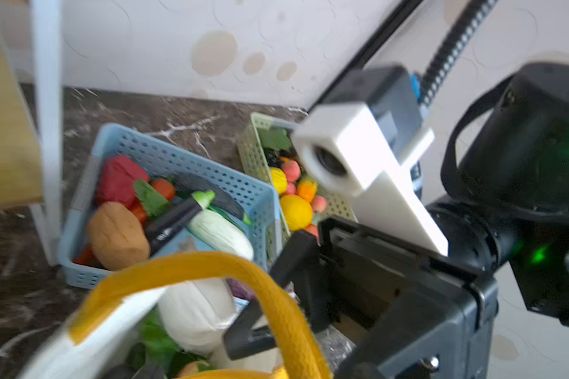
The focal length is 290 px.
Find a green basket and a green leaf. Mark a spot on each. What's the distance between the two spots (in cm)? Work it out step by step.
Green basket: at (254, 164), depth ≈ 60.1 cm
Green leaf: at (155, 205), depth ≈ 44.1 cm
Gap in the image plane ≈ 16.8 cm
Depth gap = 60.1 − 44.1 = 16.0 cm
Straight-line distance = √(gap in the image plane² + depth gap²) = √(16.8² + 16.0²) = 23.2 cm
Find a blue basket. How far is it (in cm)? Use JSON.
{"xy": [158, 157], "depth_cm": 47.0}
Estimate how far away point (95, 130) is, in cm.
49.9
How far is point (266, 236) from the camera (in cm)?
51.8
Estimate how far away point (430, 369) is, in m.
0.12
